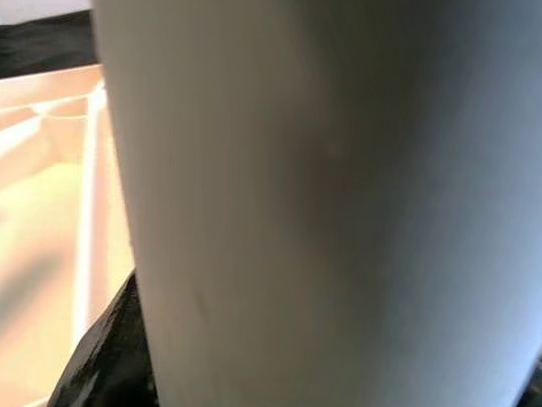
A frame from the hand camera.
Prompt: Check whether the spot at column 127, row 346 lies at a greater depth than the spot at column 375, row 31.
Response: Yes.

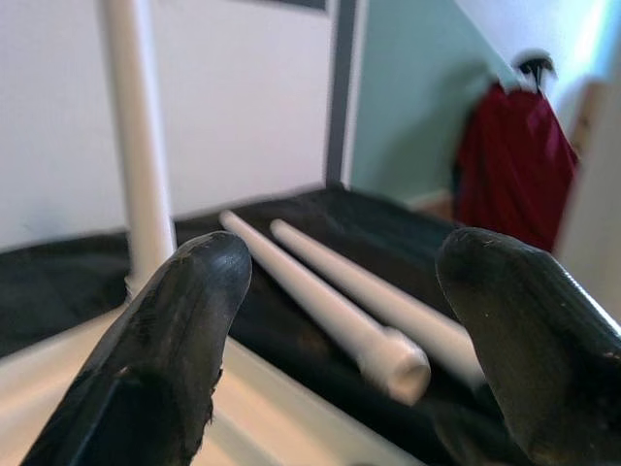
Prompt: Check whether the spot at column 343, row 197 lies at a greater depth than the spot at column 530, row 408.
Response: Yes.

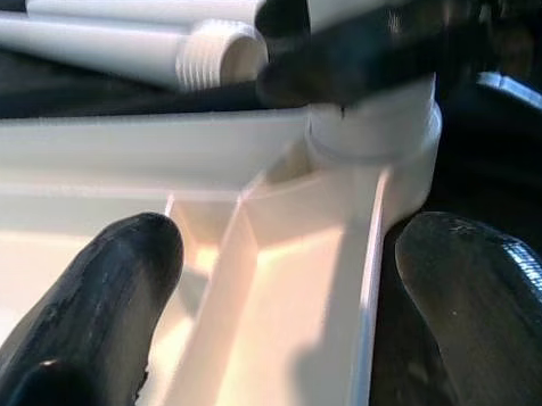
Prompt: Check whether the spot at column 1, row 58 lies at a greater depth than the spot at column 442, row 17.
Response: Yes.

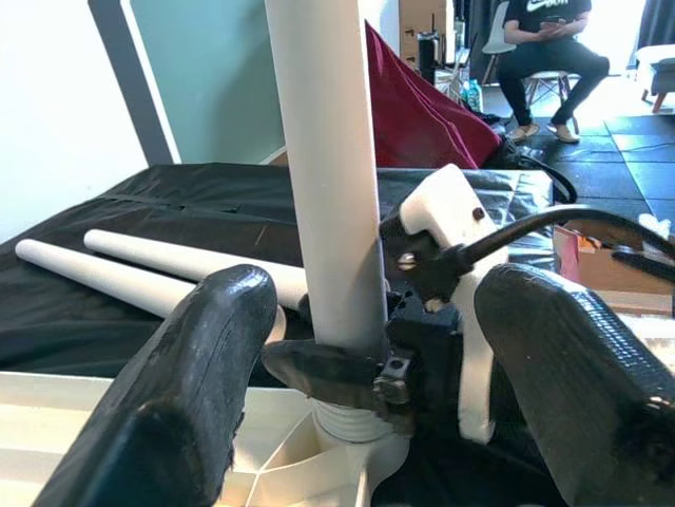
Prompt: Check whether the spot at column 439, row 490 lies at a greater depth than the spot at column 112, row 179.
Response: No.

